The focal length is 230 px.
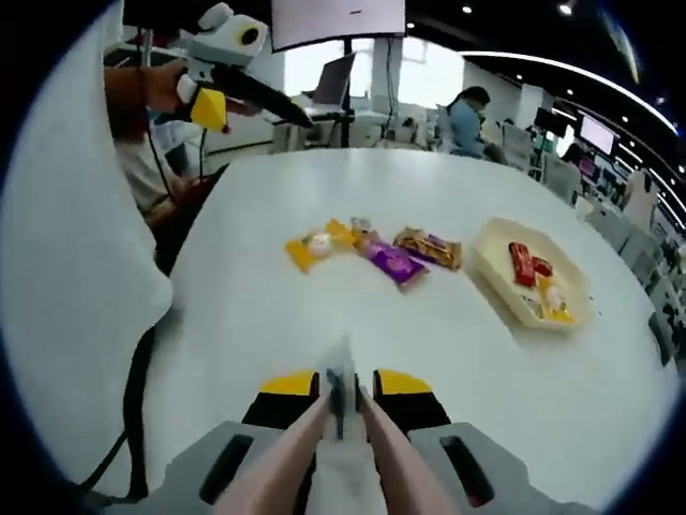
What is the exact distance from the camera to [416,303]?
0.21 metres

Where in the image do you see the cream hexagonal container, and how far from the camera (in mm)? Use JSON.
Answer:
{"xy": [488, 274], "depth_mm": 218}

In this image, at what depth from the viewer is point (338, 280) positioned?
0.745ft

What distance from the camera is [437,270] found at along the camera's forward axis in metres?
0.24

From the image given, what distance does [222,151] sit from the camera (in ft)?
11.69

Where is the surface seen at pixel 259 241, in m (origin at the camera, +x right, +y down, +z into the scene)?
(-0.109, -0.029, 0.271)

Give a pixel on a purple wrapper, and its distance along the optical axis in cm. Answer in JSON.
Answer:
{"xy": [390, 261], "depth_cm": 23.0}

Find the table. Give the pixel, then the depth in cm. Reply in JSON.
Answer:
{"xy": [279, 204], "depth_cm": 34.4}

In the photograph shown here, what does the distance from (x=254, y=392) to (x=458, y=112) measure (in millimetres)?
1983

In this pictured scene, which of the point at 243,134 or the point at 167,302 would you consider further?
the point at 243,134

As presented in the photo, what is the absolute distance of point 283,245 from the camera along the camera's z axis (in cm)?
26.7

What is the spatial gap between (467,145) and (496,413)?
192.3cm

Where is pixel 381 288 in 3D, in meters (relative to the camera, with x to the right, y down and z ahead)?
(0.034, 0.023, 0.222)

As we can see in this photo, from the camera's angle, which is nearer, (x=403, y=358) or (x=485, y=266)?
(x=403, y=358)

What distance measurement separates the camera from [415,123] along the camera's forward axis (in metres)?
3.92

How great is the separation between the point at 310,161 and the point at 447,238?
0.39m

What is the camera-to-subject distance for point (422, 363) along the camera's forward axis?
0.534 feet

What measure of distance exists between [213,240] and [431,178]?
1.507ft

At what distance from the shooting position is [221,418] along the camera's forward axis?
11.8cm
